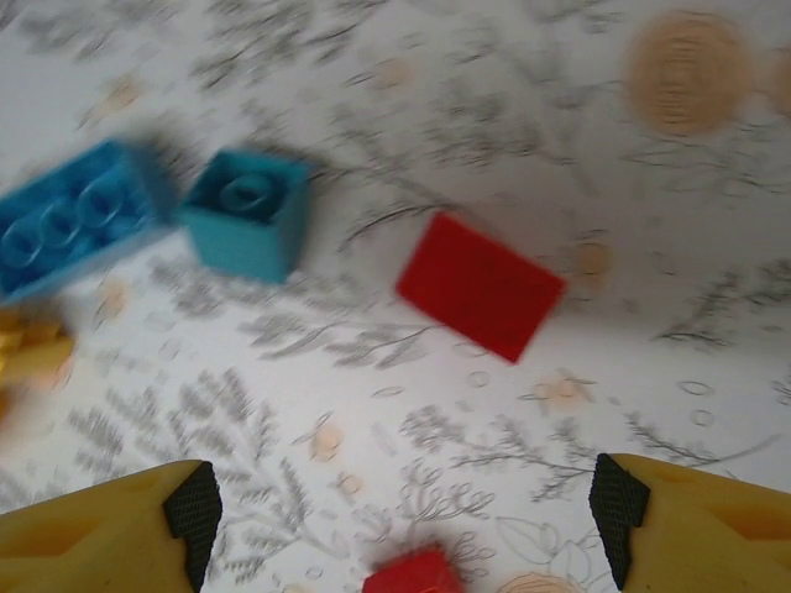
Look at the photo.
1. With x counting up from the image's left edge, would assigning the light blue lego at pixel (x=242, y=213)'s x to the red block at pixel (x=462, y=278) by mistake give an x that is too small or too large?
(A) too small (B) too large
A
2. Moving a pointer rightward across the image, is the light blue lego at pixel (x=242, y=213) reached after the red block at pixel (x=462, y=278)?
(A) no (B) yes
A
